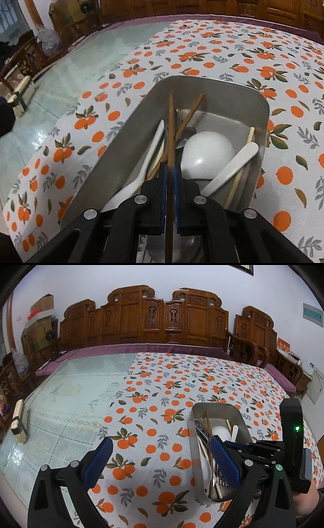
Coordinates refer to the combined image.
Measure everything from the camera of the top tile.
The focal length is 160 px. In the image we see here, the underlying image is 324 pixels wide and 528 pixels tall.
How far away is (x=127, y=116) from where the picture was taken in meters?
0.236

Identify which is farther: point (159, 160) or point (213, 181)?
point (159, 160)

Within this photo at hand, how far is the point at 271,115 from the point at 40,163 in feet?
1.225

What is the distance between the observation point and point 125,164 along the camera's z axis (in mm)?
163

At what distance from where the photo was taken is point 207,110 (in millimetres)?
195

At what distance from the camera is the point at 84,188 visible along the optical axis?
0.121 meters

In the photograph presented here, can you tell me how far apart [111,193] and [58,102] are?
0.317m

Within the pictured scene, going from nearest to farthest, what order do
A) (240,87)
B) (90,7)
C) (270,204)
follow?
(270,204), (240,87), (90,7)

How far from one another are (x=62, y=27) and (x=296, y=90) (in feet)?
6.563

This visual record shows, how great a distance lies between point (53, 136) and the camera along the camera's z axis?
0.258 m

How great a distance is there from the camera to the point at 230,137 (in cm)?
17.1

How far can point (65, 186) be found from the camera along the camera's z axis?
18.5 centimetres

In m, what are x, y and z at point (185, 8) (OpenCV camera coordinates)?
(0.169, -0.954, 0.974)

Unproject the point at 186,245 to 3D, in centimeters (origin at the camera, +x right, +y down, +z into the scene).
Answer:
(1.8, 8.9, 10.2)

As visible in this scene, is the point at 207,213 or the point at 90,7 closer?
the point at 207,213

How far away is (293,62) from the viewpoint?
9.12 inches

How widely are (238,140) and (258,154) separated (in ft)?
0.137

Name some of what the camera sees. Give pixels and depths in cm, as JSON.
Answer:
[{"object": "steel tray", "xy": [128, 140], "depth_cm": 15.9}, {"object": "dark brown chopstick", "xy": [170, 130], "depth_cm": 14.8}]
